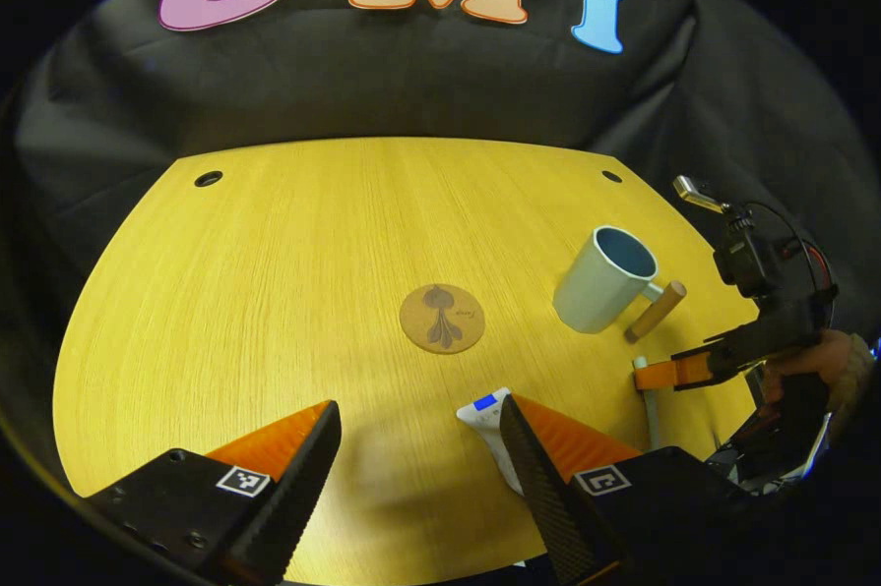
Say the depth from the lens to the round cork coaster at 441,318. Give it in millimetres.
262mm, roughly.

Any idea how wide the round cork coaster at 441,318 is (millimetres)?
73mm wide.

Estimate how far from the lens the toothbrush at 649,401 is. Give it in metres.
0.203m from the camera.

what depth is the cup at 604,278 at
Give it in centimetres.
Estimated at 21.5cm.

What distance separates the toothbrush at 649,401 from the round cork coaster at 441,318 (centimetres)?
21.2cm

